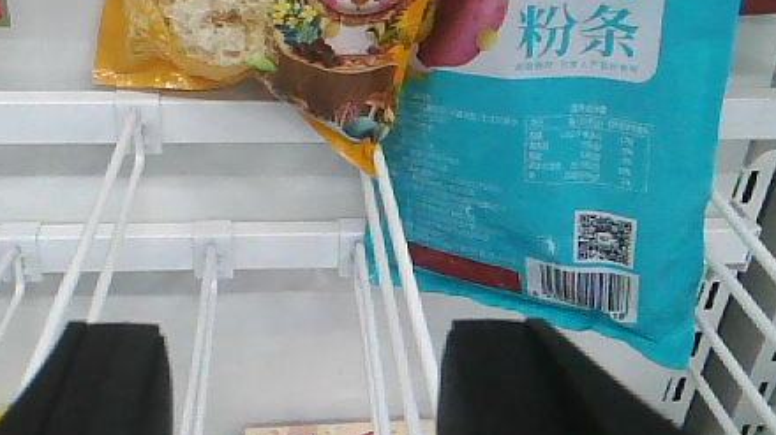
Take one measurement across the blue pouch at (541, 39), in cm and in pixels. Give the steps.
Actual size ≈ 13.1 cm
Edges: (431, 24), (728, 66)
Size in the image = √((728 - 431)² + (66 - 24)²) = 300 px
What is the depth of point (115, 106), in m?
0.498
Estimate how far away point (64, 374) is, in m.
0.099
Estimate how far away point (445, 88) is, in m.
0.438
